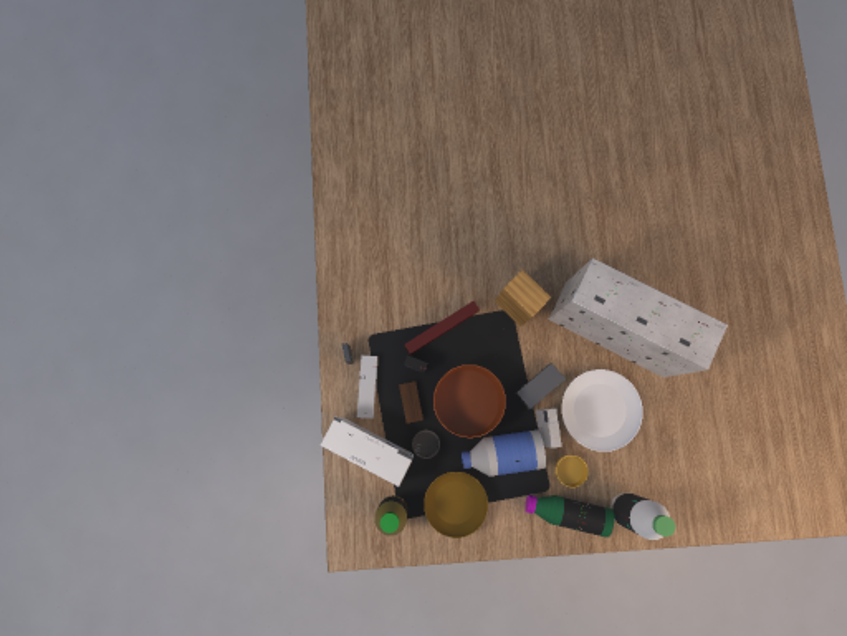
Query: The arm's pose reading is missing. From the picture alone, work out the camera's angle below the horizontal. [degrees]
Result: 81
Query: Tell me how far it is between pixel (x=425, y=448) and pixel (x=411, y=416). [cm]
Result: 6
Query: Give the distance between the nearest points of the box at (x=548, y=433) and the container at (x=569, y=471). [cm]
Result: 3
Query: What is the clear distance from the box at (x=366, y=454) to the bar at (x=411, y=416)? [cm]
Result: 4
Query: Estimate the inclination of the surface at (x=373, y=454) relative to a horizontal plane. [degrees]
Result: 0
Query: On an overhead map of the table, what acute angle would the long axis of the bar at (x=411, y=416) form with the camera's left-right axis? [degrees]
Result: 78
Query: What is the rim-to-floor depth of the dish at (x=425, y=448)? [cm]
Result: 1
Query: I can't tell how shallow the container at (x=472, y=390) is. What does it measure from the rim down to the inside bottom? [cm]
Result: 7
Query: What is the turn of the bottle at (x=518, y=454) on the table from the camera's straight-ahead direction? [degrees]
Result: 80
